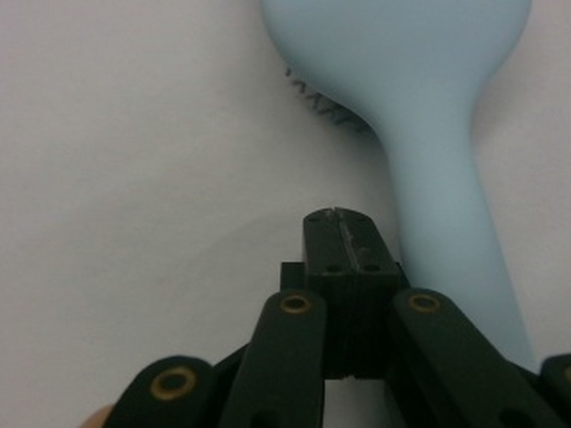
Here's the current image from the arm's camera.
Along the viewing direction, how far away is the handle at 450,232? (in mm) Around 98 mm.
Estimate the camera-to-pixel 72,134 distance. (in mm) Around 144 mm.
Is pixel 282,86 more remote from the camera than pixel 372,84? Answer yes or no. Yes.
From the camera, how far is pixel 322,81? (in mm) Around 106 mm.
